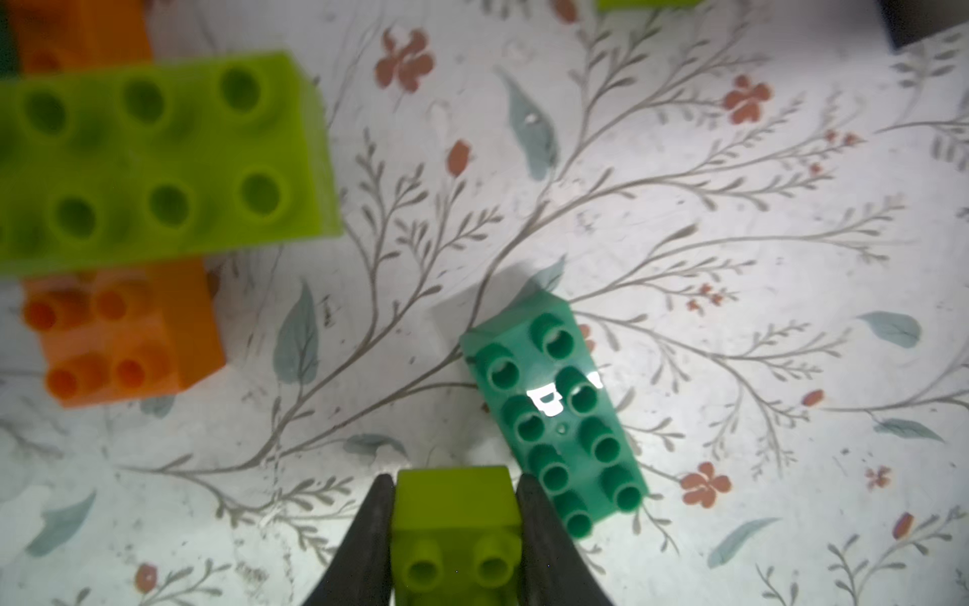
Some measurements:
Q: What left-right shift would put the TCP in line with the green brick at [555, 419]?
A: Just about 2.6cm right.
Q: Looking at the wrist camera feed, what's the up/down separation between the green brick at [555, 419] and the gripper's pointing line?
A: 1.8cm up in the wrist view.
Q: Fingertips: closer than 3.5cm to the lime brick at [453, 516]? (yes/no)
A: Yes
